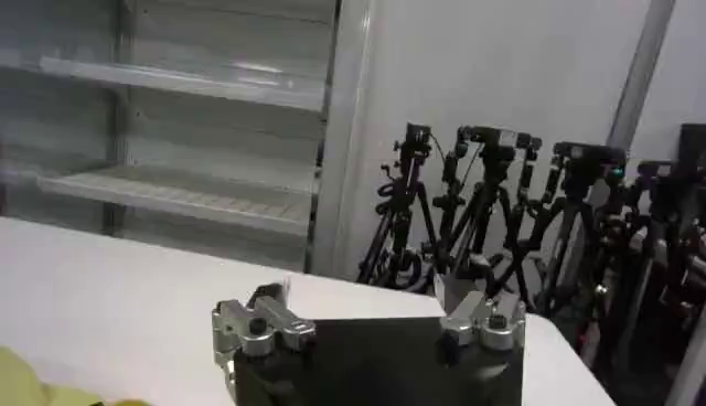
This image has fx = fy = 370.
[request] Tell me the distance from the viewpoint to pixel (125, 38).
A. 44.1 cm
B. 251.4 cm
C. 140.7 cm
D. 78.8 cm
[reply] C
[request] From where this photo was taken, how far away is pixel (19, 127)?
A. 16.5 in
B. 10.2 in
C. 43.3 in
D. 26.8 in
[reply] C
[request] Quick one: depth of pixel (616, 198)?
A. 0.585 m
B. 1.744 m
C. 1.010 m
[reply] C
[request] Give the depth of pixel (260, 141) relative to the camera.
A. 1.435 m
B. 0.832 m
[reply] A
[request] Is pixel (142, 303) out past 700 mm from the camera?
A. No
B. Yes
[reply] A
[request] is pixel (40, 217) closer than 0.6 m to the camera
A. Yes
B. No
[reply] B
